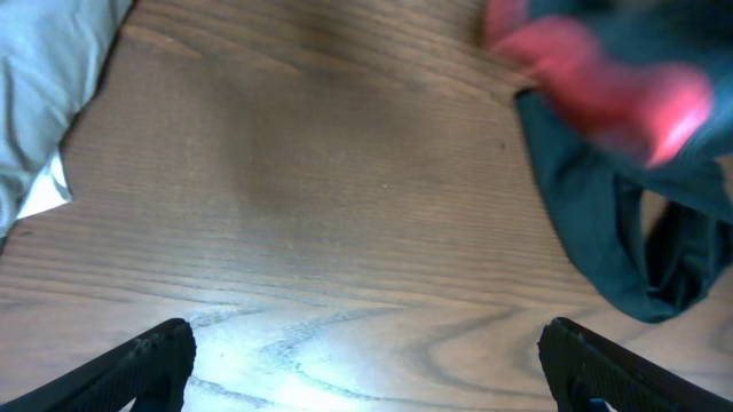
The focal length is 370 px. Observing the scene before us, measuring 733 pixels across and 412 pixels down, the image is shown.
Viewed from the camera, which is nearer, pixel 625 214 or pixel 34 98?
pixel 34 98

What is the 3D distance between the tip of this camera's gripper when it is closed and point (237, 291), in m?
0.204

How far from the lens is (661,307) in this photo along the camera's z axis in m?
0.359

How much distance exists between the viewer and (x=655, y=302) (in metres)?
0.357

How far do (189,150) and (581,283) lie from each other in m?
0.358

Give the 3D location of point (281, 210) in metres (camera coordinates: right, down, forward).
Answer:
(-0.067, 0.003, 0.283)

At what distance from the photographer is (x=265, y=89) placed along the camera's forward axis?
28.3cm

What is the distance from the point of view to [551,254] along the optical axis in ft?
1.121

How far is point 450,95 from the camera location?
0.322m

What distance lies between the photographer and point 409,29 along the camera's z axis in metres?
0.316

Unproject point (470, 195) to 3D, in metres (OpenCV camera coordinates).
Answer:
(0.087, -0.010, 0.323)

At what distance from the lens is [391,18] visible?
312 mm

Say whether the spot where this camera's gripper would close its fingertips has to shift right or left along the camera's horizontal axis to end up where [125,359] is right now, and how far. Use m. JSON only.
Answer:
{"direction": "left", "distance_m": 0.046}

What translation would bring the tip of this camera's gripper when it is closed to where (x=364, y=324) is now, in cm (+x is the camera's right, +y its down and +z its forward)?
(-0.3, 6.0, 20.0)

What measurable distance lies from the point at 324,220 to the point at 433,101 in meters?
0.138

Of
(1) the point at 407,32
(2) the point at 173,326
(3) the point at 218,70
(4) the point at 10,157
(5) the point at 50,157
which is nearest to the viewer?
(2) the point at 173,326

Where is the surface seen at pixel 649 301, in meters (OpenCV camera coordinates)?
(0.272, 0.092, 0.357)

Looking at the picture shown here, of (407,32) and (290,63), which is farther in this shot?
(407,32)

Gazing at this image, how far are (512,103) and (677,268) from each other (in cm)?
23.1

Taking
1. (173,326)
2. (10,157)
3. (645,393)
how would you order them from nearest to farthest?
1. (645,393)
2. (173,326)
3. (10,157)

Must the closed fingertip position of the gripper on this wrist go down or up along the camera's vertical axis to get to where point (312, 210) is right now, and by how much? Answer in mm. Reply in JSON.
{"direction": "up", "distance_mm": 31}

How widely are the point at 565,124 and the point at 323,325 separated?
0.923 feet

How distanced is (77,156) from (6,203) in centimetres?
5.3

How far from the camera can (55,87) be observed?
0.217m

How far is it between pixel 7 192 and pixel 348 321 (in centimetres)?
22.8

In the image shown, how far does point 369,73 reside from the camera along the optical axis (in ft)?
0.999

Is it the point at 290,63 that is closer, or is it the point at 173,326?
the point at 173,326
